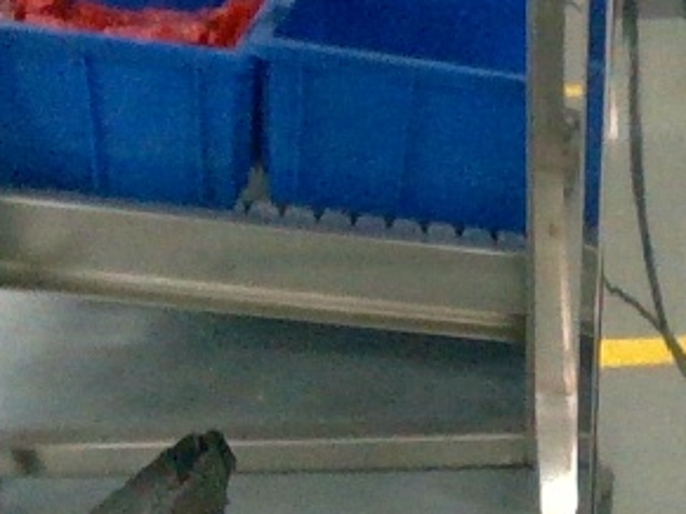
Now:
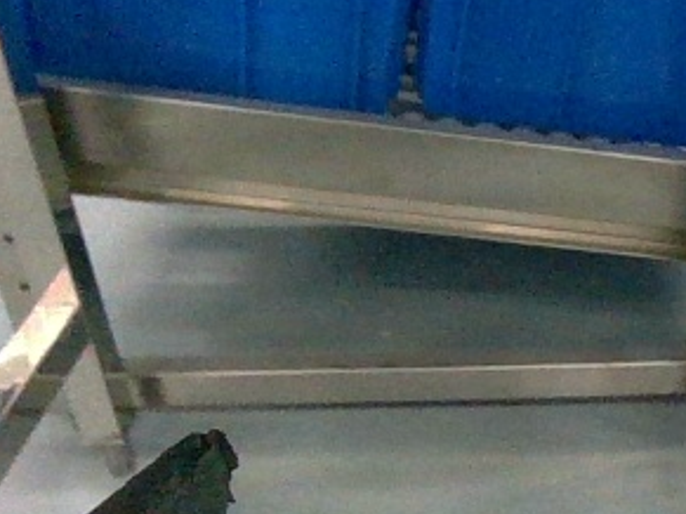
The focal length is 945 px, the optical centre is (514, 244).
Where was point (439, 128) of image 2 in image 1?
[280, 222]
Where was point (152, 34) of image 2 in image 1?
[6, 135]
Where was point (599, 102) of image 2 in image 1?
[437, 193]
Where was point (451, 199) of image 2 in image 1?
[294, 286]
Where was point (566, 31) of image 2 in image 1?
[398, 131]
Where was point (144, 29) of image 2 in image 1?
out of view
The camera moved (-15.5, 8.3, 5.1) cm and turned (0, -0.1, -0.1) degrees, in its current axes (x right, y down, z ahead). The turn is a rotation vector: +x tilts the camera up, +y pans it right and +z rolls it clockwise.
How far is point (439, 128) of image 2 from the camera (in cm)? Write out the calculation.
In image 1: (280, 222)
Lens distortion: small
Corrected for the turn = (280, 222) rotated by (0, 0.1, 0.1) degrees = (282, 222)
Shift in x = 282 - 439 = -157 px
Pixels from centre = 282 - 514 = -232 px
Depth = (focal length * move right - pixels from centre * move ahead) / shift = (945 * (-15.5) - (-232) * 5.1) / (-157) = (-14647.5 - (-1183.2)) / (-157) = -13464.3 / (-157) = 85.8 cm
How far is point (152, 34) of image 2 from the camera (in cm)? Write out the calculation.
In image 1: (6, 135)
Lens distortion: small
Corrected for the turn = (6, 135) rotated by (0, 0.1, 0.1) degrees = (8, 134)
Shift in x = 8 - 152 = -144 px
Pixels from centre = 8 - 514 = -506 px
Depth = (focal length * move right - pixels from centre * move ahead) / shift = (945 * (-15.5) - (-506) * 5.1) / (-144) = (-14647.5 - (-2580.6)) / (-144) = -12066.9 / (-144) = 83.8 cm
